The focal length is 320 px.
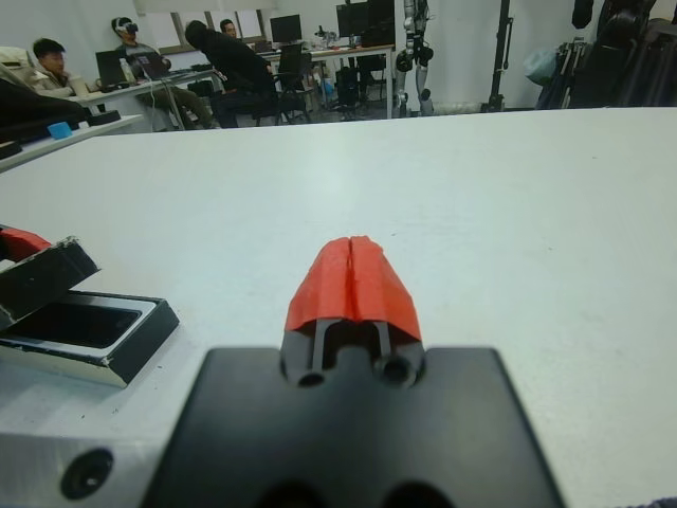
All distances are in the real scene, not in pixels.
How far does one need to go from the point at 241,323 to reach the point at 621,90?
232.6cm

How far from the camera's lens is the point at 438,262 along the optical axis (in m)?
0.235

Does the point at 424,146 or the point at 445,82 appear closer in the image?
the point at 424,146

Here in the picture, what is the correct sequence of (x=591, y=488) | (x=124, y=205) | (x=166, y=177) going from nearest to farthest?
(x=591, y=488)
(x=124, y=205)
(x=166, y=177)

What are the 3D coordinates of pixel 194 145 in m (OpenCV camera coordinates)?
(-0.327, -0.272, 0.666)

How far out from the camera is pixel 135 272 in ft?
0.870

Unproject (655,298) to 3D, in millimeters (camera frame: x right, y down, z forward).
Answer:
(183, 15, 184)

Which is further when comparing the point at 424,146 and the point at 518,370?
the point at 424,146

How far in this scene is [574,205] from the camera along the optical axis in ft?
0.947

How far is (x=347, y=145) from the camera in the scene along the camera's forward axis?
537mm

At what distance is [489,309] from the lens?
0.191m

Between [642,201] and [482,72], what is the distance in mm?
3430

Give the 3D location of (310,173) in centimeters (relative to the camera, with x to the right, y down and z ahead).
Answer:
(-5.3, -14.0, 43.6)

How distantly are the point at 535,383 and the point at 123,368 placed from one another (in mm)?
210

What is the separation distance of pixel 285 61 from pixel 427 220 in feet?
9.541

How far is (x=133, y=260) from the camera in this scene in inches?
11.10

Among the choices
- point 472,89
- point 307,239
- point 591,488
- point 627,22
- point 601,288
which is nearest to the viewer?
point 591,488

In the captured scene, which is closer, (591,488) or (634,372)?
(591,488)

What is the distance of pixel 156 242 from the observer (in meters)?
0.307

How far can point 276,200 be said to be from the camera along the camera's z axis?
1.203ft

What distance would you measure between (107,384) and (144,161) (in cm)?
55.1

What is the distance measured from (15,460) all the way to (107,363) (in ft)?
0.186

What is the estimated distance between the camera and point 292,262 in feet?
0.832
